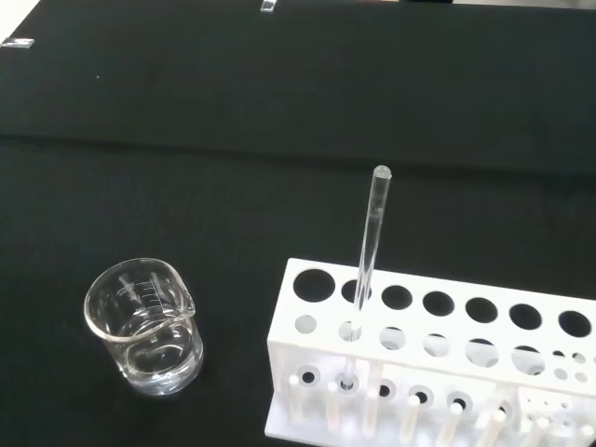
### Would you say the rack at 411,321 is behind the spot at pixel 464,217, depth-wise, from the camera's view? True or false?
false

### Given 0.5m, is the rod at 369,251 nearer the camera than that? True or false?
true

### What depth does the camera see the spot at pixel 34,67 at?
~0.751m

### From where the camera is, is the spot at pixel 327,218 the more distant one compared to the spot at pixel 43,421? True or false?
true

### Length of the straight line joining the rod at 369,251 and the rack at 411,321?
~0.110m

